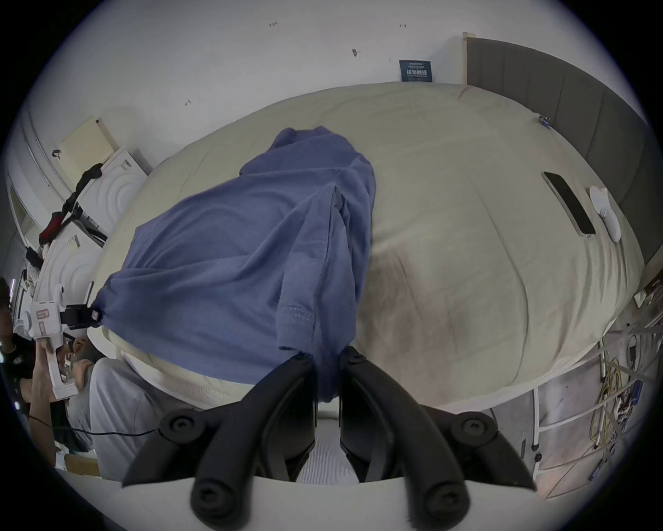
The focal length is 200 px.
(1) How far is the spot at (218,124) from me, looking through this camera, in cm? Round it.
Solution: about 86 cm
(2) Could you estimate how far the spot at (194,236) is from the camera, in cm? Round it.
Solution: about 24 cm
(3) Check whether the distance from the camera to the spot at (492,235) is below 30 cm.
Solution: yes
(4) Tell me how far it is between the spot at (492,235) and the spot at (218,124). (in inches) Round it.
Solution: about 54 in
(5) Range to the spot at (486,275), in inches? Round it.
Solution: about 6 in
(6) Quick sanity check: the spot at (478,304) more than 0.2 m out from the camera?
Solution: no
